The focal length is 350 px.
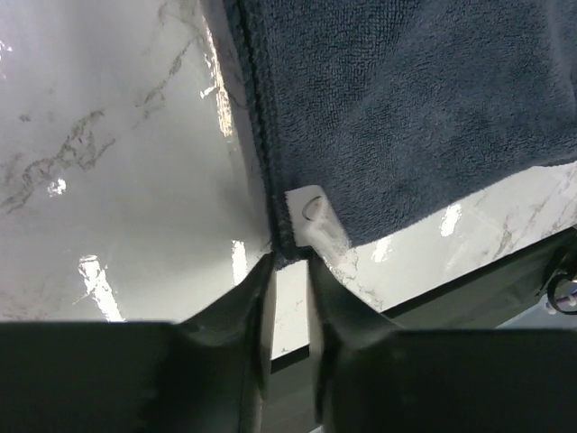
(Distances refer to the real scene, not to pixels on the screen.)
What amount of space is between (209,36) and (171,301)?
10.5 centimetres

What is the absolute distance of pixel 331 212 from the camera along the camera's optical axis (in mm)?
149

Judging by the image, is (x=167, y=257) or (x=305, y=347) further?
(x=305, y=347)

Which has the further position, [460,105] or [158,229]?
[460,105]

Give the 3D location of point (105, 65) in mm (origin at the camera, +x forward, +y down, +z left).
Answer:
(93, -41, 50)

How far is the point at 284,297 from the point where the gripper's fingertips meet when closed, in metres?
0.04

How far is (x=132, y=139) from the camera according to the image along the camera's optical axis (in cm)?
10.7

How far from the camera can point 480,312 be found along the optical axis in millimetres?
340

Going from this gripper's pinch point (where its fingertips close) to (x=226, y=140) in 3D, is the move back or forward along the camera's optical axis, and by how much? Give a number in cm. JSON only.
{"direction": "back", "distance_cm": 2.8}

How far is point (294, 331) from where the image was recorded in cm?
21.0

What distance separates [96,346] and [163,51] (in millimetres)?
89

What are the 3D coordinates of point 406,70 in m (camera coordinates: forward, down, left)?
(0.132, -0.055, -0.042)

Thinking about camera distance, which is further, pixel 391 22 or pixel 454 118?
pixel 454 118

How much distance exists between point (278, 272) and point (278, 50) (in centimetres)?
10.1

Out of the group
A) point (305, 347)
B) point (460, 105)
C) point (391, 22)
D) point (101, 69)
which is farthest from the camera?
point (305, 347)

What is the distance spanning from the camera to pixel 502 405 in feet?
0.10

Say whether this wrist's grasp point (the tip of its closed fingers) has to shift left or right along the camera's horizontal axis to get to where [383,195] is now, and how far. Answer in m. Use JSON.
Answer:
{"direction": "right", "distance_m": 0.042}

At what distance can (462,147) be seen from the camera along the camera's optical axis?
164 mm

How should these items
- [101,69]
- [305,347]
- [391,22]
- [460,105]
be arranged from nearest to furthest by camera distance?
1. [101,69]
2. [391,22]
3. [460,105]
4. [305,347]

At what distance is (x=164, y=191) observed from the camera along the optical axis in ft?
0.40

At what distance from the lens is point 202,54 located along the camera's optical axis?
0.10 metres

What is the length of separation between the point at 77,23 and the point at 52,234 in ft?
0.21

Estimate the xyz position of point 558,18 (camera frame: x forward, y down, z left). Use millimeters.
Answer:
(150, -85, -114)

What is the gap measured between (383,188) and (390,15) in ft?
0.22

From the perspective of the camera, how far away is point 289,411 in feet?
0.86

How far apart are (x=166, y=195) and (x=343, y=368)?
0.10 metres

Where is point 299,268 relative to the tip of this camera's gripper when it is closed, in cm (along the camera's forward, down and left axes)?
(3.0, 0.7, -0.5)
